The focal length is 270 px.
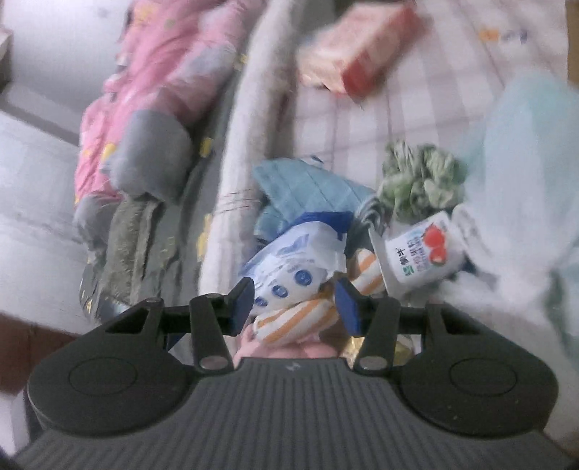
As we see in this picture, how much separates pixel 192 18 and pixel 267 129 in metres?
1.133

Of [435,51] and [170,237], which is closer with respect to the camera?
[435,51]

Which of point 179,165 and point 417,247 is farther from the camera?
point 179,165

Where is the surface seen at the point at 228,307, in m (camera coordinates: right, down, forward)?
(-0.023, 0.030, 0.092)

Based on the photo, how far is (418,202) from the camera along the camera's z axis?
0.712 feet

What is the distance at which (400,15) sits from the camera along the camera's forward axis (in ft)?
0.917

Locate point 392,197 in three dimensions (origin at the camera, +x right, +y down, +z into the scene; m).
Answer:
(0.089, -0.024, 0.231)

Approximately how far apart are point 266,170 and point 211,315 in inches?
11.47

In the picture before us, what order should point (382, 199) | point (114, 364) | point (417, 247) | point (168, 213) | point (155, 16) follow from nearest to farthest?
point (114, 364) → point (417, 247) → point (382, 199) → point (168, 213) → point (155, 16)

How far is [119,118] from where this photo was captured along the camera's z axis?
1.023 metres

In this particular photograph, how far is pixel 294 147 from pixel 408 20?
271 millimetres

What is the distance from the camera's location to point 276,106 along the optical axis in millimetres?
421

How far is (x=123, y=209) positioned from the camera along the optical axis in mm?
659

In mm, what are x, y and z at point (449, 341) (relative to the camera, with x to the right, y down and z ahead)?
(43, 33, 61)

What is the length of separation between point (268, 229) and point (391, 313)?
0.803ft

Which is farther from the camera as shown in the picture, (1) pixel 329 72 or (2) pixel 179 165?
(2) pixel 179 165

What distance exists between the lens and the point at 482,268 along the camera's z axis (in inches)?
4.82

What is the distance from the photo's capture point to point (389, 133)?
28.6cm

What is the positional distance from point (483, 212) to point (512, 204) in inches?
0.94

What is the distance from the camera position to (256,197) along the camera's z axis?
1.126 feet

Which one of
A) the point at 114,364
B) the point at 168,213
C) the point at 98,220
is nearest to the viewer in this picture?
the point at 114,364

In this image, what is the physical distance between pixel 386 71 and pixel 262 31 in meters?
0.389

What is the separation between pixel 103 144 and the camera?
1113mm
